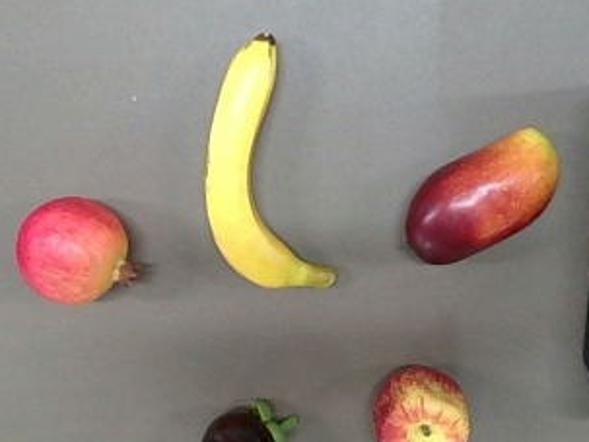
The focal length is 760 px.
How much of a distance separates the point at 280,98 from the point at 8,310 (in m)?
0.274

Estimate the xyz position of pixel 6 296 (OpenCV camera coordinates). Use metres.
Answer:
(-0.229, 0.060, 0.595)

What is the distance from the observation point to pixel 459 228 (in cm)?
51.5

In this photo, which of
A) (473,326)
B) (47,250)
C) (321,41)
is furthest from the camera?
(473,326)

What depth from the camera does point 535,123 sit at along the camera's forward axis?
1.823ft

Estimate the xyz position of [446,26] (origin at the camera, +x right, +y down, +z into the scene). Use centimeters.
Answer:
(11.0, -14.1, 54.4)

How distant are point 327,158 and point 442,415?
0.202m

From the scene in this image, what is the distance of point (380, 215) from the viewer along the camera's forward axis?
22.55 inches

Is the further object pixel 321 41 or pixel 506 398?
pixel 506 398

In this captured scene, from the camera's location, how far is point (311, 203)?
0.573 meters

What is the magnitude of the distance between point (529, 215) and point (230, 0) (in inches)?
10.31

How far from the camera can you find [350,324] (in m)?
0.589

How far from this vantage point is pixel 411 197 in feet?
1.868

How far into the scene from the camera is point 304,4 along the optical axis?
0.545 metres

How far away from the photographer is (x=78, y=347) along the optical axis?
0.601 metres

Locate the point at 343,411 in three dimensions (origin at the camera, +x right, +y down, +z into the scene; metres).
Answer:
(0.038, 0.151, 0.603)

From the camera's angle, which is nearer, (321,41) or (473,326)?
(321,41)

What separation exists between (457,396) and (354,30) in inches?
10.86

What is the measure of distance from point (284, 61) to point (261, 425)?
271mm

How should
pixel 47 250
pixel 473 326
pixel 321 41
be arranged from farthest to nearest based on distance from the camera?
pixel 473 326, pixel 321 41, pixel 47 250

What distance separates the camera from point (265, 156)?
1.862 feet

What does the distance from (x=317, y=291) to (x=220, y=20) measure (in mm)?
217
